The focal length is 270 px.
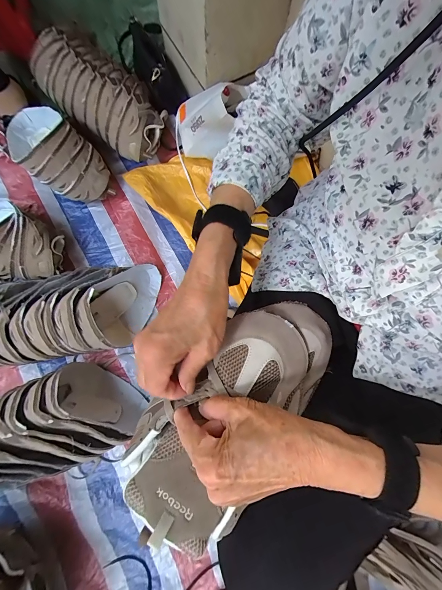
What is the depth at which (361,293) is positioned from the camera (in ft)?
0.840

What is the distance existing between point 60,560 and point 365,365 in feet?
2.871

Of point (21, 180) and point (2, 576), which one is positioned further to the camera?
point (21, 180)

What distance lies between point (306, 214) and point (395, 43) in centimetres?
19.2

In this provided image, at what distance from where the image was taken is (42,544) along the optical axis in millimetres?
661

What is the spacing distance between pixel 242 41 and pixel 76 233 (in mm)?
705

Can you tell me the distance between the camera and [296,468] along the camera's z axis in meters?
0.191

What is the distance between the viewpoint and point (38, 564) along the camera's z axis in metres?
0.632

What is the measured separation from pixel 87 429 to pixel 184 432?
475mm

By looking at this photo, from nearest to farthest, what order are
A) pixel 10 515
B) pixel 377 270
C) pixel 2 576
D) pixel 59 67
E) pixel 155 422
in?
pixel 377 270
pixel 155 422
pixel 2 576
pixel 10 515
pixel 59 67

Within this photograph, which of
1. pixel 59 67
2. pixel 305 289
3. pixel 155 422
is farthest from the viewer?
pixel 59 67

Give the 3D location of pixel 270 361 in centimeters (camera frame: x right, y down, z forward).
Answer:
(4.9, 6.5, 26.0)

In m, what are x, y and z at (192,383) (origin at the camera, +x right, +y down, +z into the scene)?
(-0.029, 0.089, 0.267)

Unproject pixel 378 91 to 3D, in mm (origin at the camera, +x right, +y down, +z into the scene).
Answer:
(116, -149, 196)

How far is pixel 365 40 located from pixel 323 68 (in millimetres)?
51

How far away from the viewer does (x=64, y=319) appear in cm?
59.2

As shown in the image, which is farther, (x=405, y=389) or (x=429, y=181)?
(x=405, y=389)

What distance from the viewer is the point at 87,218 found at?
0.820 meters

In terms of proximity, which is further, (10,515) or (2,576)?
(10,515)

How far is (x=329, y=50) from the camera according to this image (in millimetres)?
214

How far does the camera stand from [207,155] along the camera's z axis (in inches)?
32.16

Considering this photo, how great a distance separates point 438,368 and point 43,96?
1238 mm

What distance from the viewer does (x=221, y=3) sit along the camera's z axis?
1.982 ft
